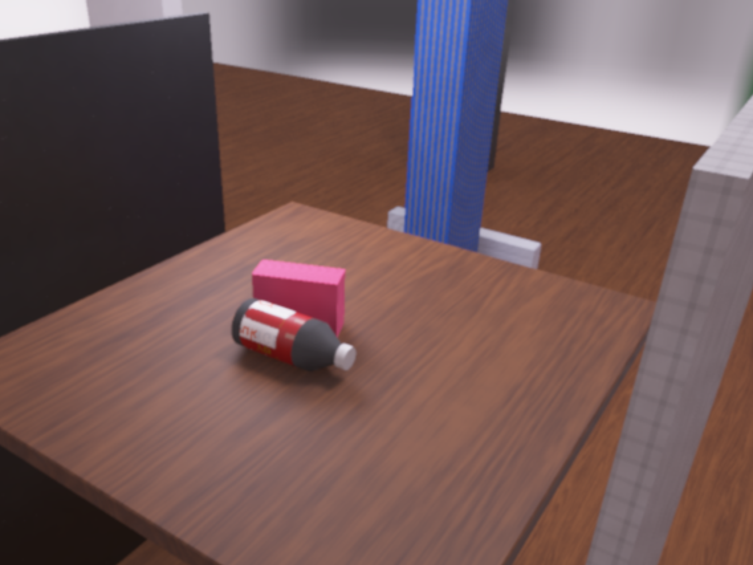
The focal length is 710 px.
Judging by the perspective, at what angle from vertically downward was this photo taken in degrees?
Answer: 63
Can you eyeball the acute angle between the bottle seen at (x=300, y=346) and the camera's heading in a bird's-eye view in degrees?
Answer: 61
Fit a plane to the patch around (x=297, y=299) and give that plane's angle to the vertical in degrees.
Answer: 0
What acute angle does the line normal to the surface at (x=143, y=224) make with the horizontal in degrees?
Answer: 0
